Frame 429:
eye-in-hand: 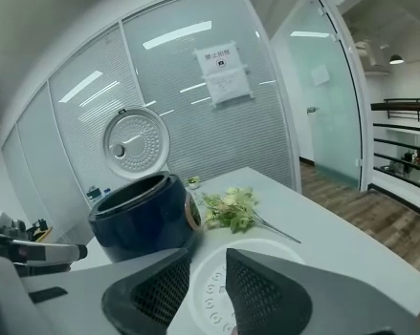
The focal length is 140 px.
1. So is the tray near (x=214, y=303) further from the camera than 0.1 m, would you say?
yes
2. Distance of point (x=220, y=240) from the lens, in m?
0.39 m
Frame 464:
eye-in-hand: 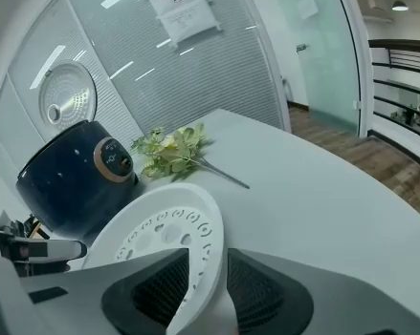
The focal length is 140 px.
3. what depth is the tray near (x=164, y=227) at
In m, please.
0.20 m
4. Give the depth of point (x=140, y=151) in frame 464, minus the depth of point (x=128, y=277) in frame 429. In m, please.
0.34 m
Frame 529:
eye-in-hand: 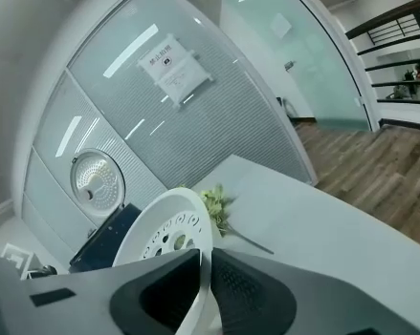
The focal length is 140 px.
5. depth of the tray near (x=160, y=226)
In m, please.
0.21 m
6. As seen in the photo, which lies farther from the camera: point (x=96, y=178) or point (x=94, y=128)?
point (x=94, y=128)
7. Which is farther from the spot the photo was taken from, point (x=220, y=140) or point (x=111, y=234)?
point (x=220, y=140)
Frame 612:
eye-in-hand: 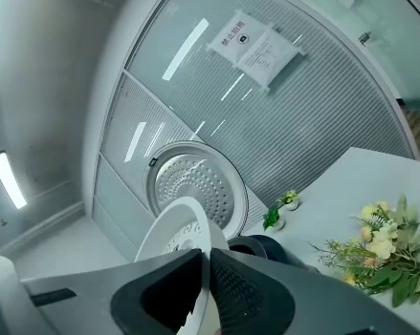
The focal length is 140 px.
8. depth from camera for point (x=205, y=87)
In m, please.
0.91 m
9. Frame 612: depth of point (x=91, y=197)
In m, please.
2.18 m
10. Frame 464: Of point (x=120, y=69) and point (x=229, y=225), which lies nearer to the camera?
point (x=229, y=225)
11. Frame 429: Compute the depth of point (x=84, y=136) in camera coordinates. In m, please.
1.15 m
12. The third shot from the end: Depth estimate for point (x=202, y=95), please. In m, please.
1.00 m
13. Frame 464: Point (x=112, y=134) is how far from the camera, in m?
1.08 m
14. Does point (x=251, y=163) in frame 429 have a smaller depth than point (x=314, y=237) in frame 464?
no
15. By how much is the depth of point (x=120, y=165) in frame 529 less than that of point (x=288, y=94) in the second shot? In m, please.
1.26 m
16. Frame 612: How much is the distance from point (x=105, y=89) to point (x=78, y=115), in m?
0.86 m
